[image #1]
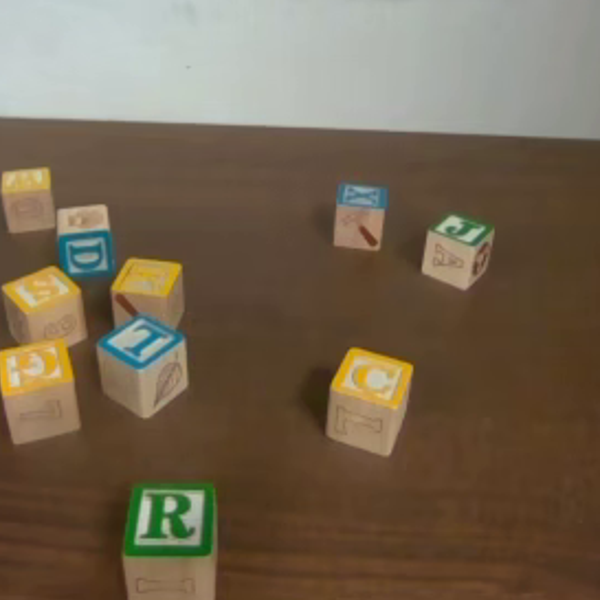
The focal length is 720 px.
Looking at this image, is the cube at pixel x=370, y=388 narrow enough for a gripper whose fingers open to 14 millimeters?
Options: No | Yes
No
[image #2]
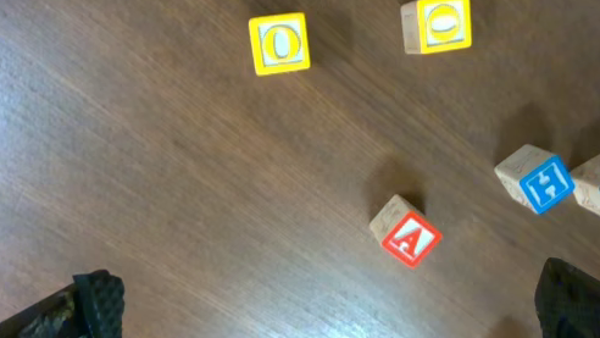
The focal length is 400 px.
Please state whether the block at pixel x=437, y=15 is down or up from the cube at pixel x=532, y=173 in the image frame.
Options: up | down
up
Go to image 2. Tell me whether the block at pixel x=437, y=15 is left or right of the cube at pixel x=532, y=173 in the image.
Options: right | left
left
